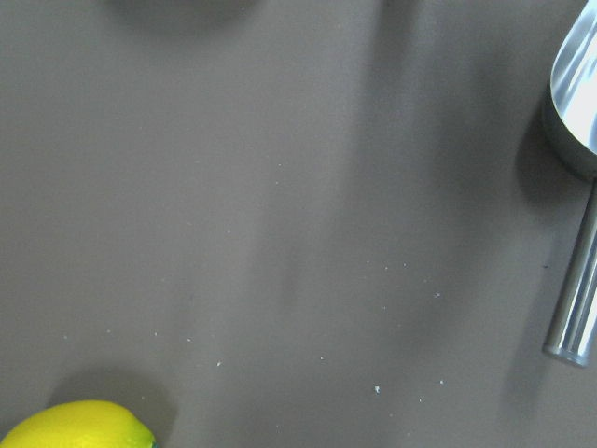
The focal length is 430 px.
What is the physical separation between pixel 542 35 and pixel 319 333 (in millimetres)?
232

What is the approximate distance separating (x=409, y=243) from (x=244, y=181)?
113 millimetres

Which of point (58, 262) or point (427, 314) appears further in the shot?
point (58, 262)

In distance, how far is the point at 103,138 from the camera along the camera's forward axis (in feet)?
0.991

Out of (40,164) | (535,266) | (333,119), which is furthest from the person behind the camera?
(40,164)

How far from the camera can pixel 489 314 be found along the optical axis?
0.253 metres

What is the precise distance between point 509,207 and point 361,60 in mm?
132

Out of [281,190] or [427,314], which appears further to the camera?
[281,190]

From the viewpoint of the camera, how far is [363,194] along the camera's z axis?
0.893ft

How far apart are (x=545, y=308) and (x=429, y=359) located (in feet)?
0.238

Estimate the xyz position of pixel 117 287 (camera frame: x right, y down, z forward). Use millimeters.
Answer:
(-121, 43, 286)

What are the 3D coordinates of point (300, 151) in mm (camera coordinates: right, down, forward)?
(1, -46, 281)

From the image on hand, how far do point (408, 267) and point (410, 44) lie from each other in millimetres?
145

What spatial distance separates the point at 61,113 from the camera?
0.309 metres

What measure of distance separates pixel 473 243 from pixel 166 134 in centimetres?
21.2

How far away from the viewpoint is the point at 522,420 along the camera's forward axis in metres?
0.243

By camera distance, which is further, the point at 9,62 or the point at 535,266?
the point at 9,62

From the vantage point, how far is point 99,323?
28.5 centimetres

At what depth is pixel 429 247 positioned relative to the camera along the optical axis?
0.861 feet

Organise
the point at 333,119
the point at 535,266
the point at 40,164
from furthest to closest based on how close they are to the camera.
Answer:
1. the point at 40,164
2. the point at 333,119
3. the point at 535,266

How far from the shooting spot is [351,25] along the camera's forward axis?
28.8 cm

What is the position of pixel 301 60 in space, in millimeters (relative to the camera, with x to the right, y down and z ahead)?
(1, -109, 290)

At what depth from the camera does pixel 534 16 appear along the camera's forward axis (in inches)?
10.71
